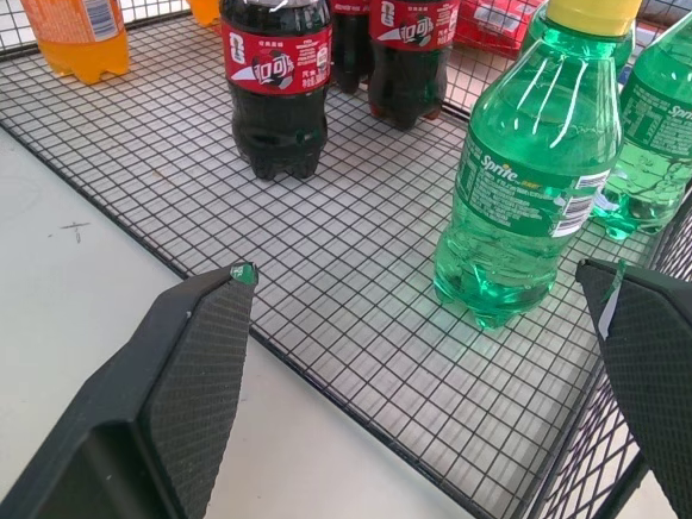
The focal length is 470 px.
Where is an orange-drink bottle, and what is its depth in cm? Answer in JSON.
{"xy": [69, 4], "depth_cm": 32.1}
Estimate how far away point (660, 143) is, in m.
0.26
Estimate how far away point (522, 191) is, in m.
0.18
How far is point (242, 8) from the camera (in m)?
0.24
